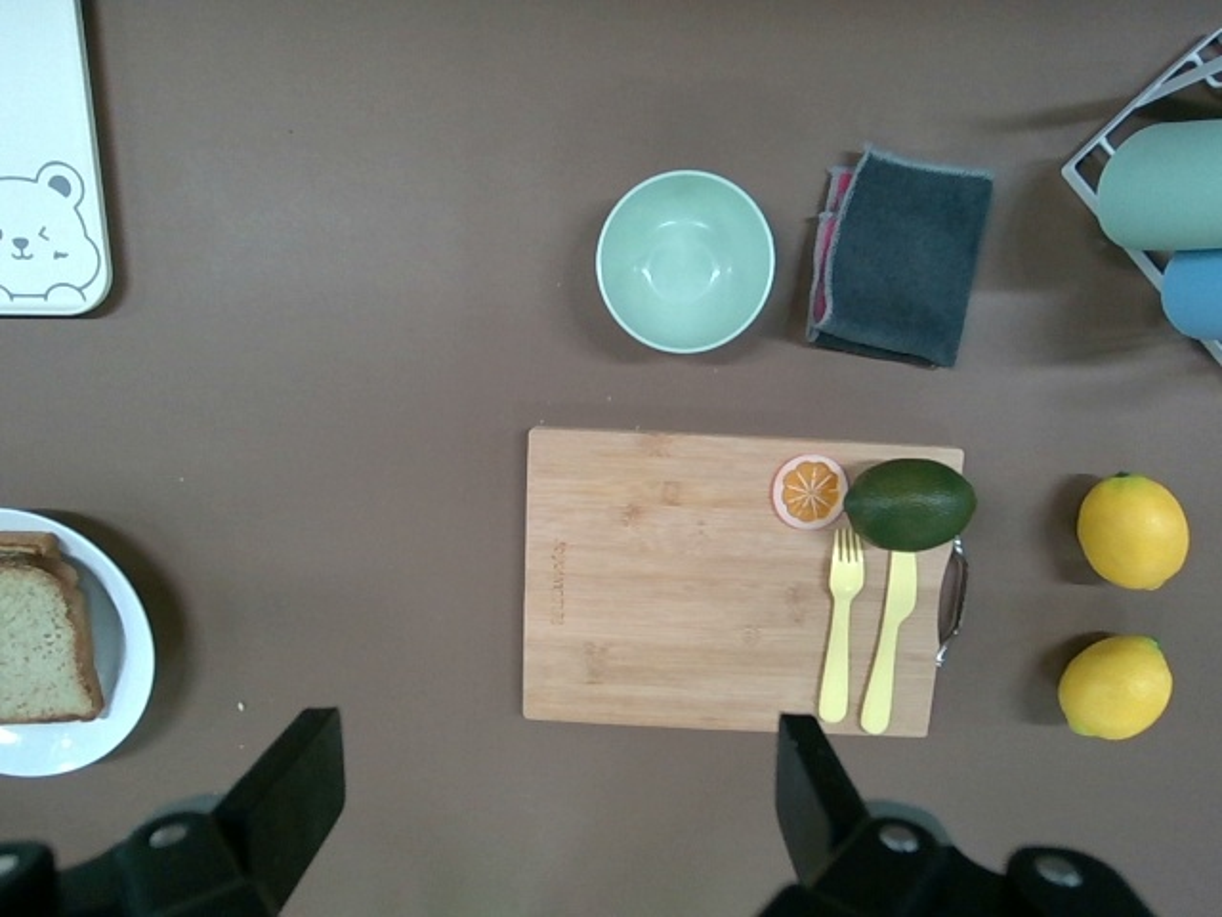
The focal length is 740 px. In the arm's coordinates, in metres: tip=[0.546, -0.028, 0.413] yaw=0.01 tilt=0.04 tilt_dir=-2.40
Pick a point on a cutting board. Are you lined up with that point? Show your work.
Cutting board: pixel (669, 583)
Going straight down, the gripper lands at: (613, 463)
Gap right in the image ≈ 0.042 m
Gap up in the image ≈ -0.094 m
Image right, in the arm's axes = (cos(yaw), sin(yaw)) = (cos(0.01), sin(0.01)) = (1.000, 0.010)
Image up, in the arm's axes = (-sin(yaw), cos(yaw)) = (-0.010, 1.000)
Move = gap right * image right + gap up * image up = 0.042 * (1.000, 0.010) + (-0.094) * (-0.010, 1.000) = (0.043, -0.094) m
Target = tip + move = (0.546, -0.028) + (0.043, -0.094) = (0.589, -0.122) m
Distance to move = sqrt(0.043^2 + (-0.094)^2) = 0.103 m
Lined up (within 0.02 m)? 0.103 >= 0.02, so no
